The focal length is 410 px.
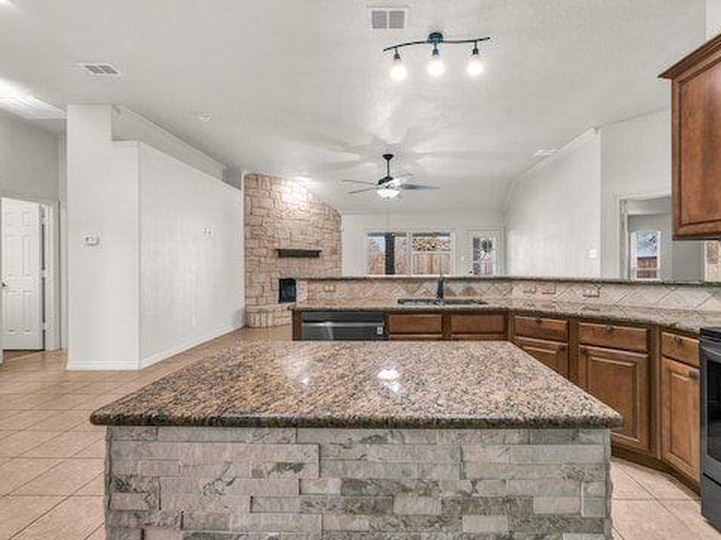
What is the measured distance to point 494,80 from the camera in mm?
3619

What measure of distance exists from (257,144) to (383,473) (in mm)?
5530

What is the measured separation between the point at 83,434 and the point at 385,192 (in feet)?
14.2

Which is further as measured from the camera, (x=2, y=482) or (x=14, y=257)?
(x=14, y=257)

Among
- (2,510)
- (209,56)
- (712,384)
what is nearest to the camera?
(712,384)

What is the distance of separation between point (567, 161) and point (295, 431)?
6152 mm

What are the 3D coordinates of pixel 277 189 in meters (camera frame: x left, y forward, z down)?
(1.54, 7.79, -1.50)

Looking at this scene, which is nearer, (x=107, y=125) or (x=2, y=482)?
(x=2, y=482)

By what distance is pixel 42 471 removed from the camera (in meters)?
2.36

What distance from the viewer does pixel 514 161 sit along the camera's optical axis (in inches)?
258

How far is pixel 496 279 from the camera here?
361 centimetres

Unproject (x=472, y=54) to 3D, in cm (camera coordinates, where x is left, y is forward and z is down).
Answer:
(-85, 306, -162)

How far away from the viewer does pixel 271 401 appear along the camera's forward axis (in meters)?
0.88

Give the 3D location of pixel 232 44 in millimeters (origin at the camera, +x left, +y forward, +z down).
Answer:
(955, 3142, -1693)

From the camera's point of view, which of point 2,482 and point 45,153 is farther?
point 45,153

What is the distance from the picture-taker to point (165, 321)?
4.99 metres

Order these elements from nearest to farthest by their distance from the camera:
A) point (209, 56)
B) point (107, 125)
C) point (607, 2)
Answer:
point (607, 2), point (209, 56), point (107, 125)

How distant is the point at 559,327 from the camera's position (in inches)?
103

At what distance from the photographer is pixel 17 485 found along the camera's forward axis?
223 cm

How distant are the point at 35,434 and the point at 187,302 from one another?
2687 millimetres

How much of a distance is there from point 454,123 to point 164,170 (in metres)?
3.41

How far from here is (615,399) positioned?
7.58 ft

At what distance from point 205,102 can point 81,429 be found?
10.3ft
